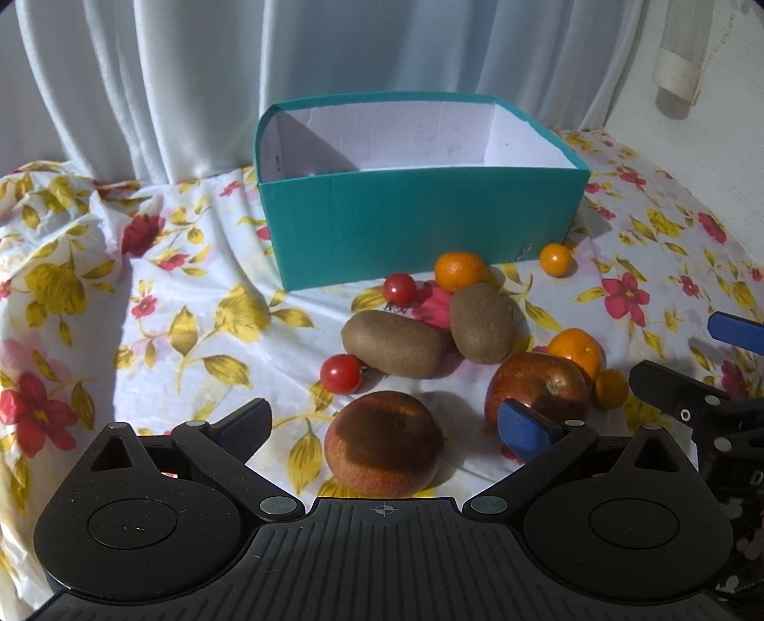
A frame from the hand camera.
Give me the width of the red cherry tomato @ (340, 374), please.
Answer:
2.9 cm
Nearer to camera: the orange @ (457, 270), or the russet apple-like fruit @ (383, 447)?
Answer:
the russet apple-like fruit
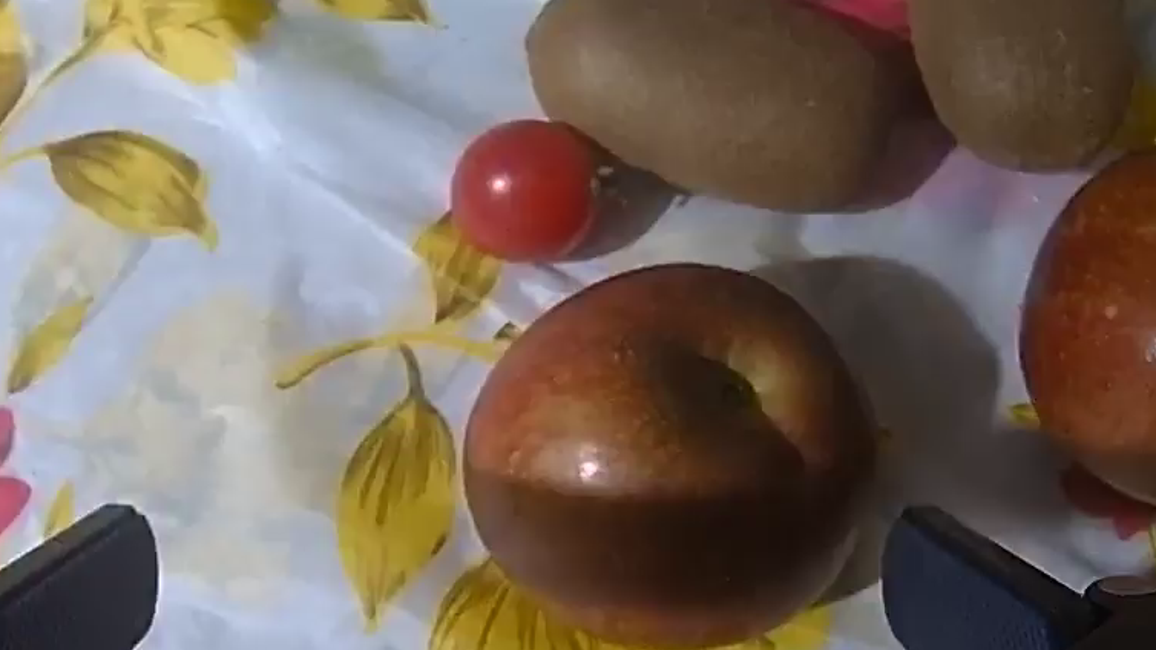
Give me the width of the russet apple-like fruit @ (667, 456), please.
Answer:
6.2 cm
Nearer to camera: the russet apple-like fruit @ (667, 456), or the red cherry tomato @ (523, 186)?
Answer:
the russet apple-like fruit
